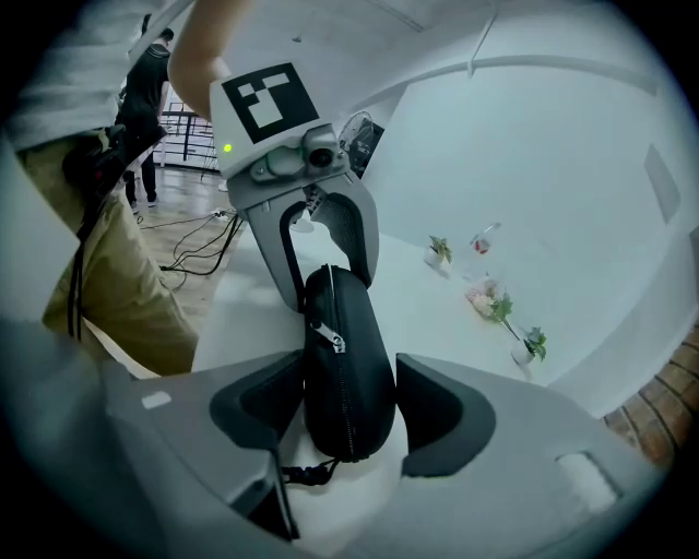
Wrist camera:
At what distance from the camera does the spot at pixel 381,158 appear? Maybe 1.623 m.
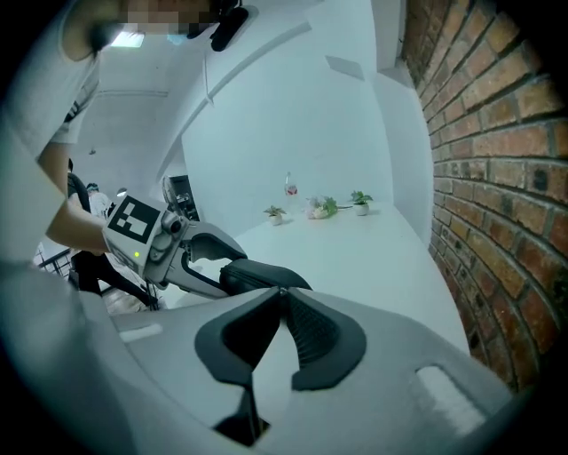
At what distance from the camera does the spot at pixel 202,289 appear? Maybe 0.144 m.
